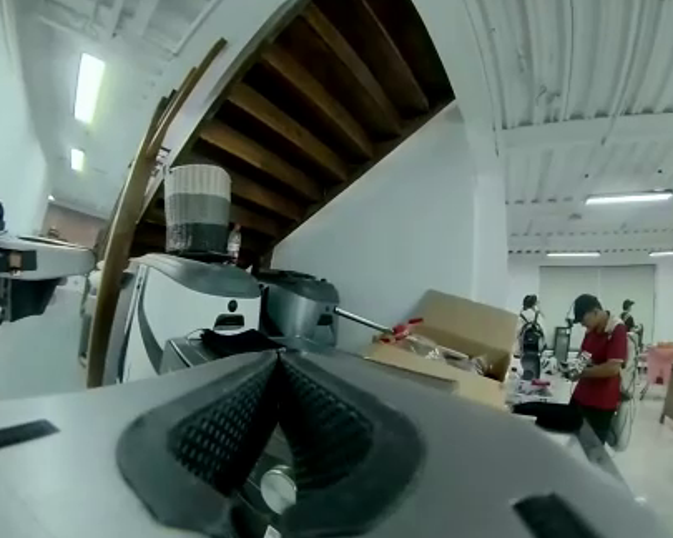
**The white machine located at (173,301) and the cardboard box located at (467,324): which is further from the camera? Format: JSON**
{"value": "cardboard box"}

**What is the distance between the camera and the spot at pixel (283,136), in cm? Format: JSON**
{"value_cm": 136.3}

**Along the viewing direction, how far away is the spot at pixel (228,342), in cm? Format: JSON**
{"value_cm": 64.5}

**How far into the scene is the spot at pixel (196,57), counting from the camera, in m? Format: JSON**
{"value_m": 1.072}

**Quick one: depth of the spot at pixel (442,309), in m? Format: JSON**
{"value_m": 1.570}

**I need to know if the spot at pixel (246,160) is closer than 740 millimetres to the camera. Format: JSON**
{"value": false}

